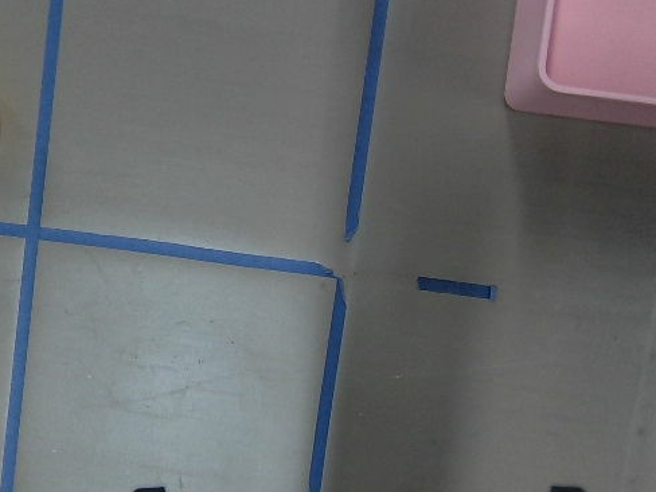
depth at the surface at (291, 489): 19.0 inches.
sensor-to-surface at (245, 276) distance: 18.8 inches.
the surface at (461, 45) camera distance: 18.7 inches.
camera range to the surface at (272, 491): 19.0 inches.
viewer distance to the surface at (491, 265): 18.9 inches.
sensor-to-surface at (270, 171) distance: 18.7 inches.
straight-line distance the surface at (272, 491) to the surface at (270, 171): 9.8 inches.
